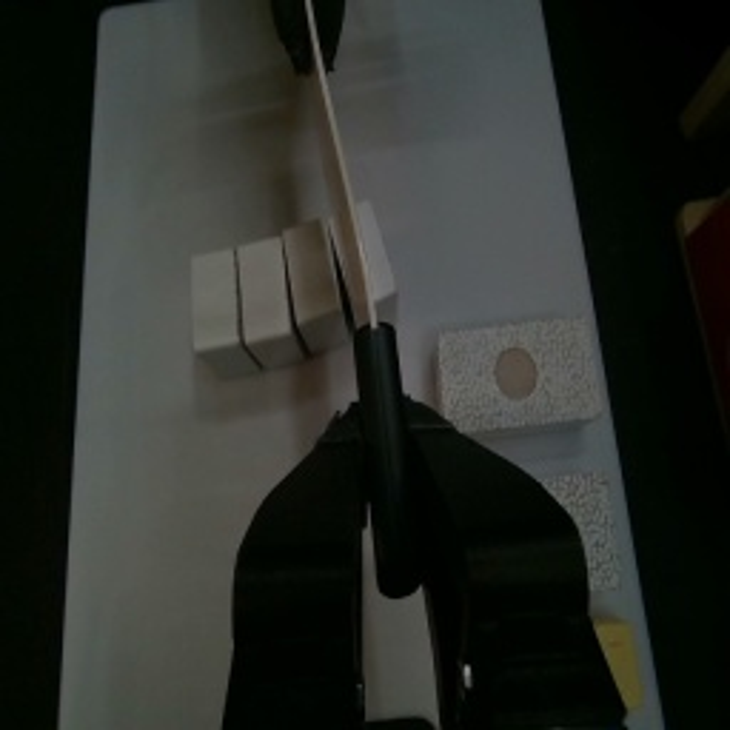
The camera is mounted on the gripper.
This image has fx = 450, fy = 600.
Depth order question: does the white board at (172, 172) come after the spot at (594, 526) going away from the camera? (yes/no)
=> yes
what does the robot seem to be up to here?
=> it looks like it's using a knife to slice a white block into pieces.
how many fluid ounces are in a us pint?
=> there are 16 us fluid ounces in a us pint.
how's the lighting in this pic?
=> pretty dim and dark
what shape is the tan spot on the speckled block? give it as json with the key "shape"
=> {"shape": "oval"}
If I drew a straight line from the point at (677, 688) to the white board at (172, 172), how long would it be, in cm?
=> Looks like 32 cm.
